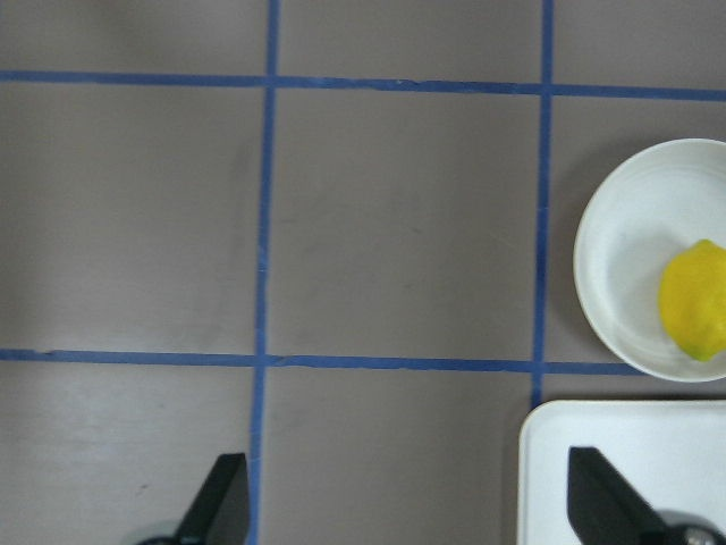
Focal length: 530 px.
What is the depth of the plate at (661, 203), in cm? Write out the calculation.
Actual size ~ 18.2 cm
Edges: (649, 148), (649, 374)
Apparent size = 374 - 148 = 226 px
Distance from the camera = focal length * actual size / apparent size = 530 * 18.2 / 226 = 42.7 cm
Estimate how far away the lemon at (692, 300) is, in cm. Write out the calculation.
Actual size ~ 8.7 cm
Edges: (692, 246), (692, 357)
Apparent size = 357 - 246 = 111 px
Distance from the camera = focal length * actual size / apparent size = 530 * 8.7 / 111 = 41.5 cm
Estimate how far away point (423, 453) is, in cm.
45.0
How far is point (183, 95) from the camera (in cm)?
44.5
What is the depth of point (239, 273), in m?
0.448
